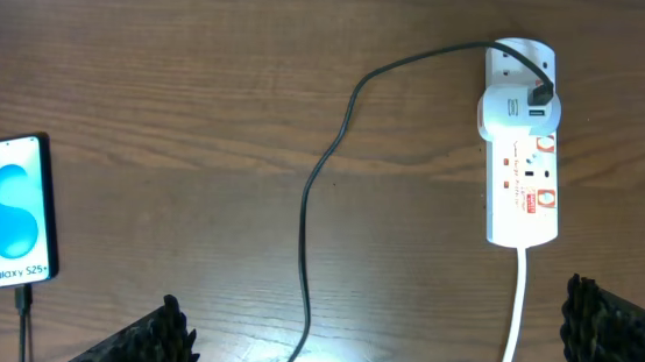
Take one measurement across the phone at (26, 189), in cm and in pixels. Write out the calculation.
Real size: about 15.6 cm
Opposite edges: (26, 135), (26, 283)
Size in the image = 283 - 135 = 148 px
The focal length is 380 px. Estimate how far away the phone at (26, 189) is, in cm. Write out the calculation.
Distance from the camera = focal length * real size / size in the image = 380 * 15.6 / 148 = 40.1 cm
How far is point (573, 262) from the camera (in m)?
0.376
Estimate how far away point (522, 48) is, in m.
0.370
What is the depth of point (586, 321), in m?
0.084
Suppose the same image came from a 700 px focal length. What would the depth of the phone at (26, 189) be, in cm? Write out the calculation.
Distance from the camera = focal length * real size / size in the image = 700 * 15.6 / 148 = 73.8 cm
